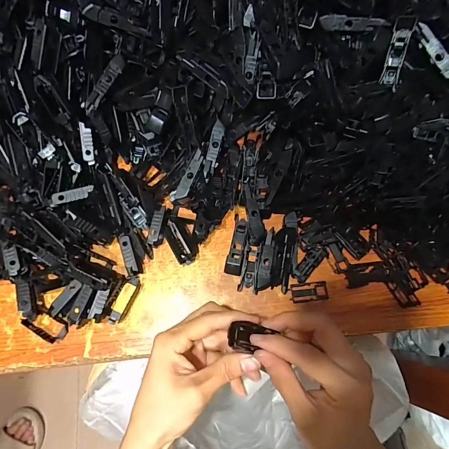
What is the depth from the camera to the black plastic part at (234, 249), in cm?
34.7
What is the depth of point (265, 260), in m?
0.33
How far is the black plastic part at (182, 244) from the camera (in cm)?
35.2
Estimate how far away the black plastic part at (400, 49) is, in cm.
31.4
